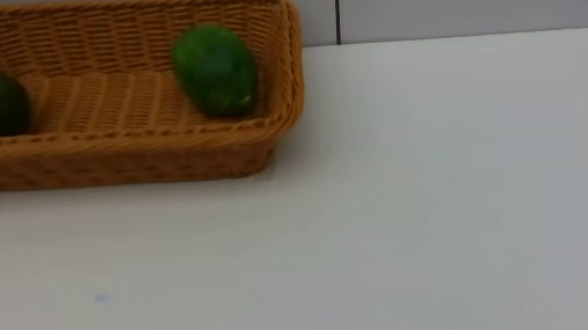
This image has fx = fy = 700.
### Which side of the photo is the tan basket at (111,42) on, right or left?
Left.

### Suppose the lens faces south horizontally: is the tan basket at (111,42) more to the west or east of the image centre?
East.

